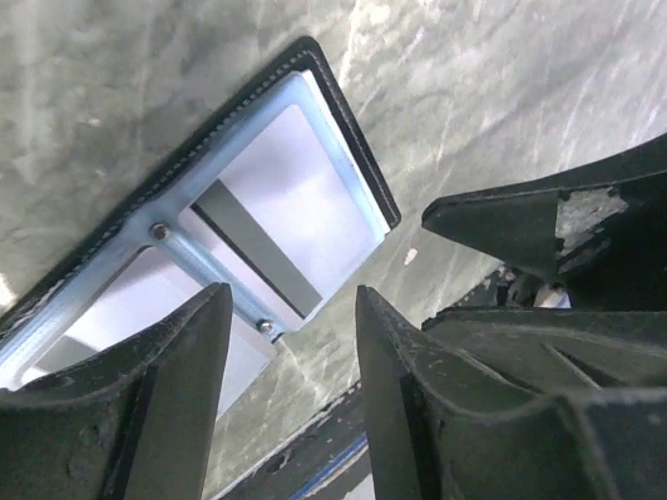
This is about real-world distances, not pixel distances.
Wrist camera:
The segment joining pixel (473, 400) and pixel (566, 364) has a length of 0.095 metres.
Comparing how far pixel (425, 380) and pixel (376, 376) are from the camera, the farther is pixel (376, 376).
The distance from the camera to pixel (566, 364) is 0.148 metres.
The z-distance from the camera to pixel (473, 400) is 0.068 metres.
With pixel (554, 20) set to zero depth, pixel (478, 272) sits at 0.084 metres.
